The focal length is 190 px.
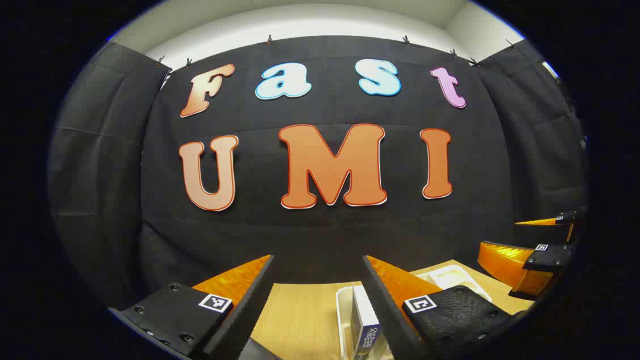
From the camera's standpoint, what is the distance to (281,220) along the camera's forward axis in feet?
2.167

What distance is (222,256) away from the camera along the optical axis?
66.7 cm

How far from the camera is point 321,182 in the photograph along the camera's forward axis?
0.647 meters

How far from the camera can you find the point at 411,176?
25.37 inches

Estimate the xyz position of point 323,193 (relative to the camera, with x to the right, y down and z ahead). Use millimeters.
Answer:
(11, 56, 648)

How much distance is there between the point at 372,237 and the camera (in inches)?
26.41

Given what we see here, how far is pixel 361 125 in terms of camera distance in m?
0.649

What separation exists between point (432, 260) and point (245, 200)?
865mm

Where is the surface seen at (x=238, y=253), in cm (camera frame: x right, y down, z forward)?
(-34.9, 35.9, 66.7)

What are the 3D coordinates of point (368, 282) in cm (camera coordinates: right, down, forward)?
(3.7, 8.9, 11.5)

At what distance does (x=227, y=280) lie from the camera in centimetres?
9.0

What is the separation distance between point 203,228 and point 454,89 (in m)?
1.412

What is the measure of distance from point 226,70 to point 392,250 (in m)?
1.253

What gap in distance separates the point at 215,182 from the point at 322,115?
1.745 ft

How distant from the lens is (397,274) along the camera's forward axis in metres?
0.104

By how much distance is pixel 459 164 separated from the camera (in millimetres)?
612

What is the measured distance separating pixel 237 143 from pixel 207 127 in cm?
20.8

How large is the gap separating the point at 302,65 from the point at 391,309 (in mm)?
922
